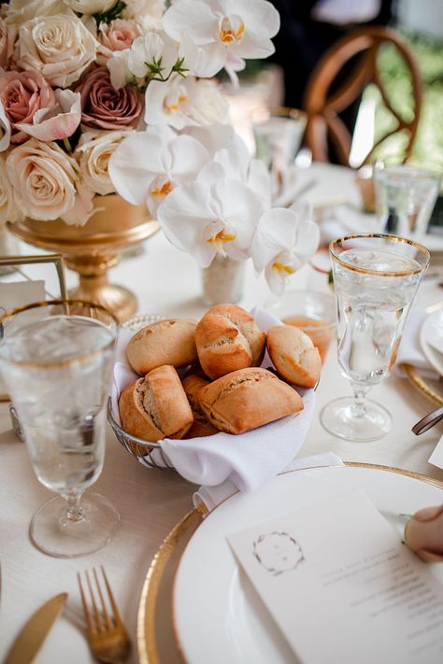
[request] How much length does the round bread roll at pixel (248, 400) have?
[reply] approx. 78 millimeters
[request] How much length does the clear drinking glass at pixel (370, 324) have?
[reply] approx. 181 millimeters
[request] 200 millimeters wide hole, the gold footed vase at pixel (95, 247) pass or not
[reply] yes
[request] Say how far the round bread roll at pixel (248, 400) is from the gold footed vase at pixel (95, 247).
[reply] approx. 276 millimeters
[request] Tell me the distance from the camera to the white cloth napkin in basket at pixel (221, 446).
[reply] approx. 671 millimeters
